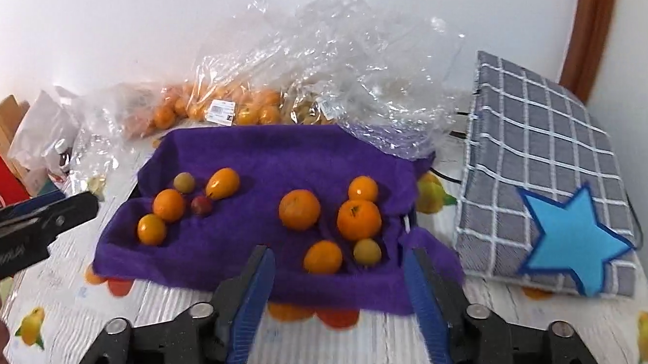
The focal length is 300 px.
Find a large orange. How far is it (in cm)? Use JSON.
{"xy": [324, 257], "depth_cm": 25.1}
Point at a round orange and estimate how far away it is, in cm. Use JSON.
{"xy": [359, 219], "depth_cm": 27.1}
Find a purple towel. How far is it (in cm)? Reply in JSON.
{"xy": [275, 160], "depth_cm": 37.8}
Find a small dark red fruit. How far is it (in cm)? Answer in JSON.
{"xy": [202, 206], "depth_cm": 30.8}
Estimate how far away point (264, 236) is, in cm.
29.9
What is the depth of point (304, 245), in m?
0.288
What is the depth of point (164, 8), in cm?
41.5
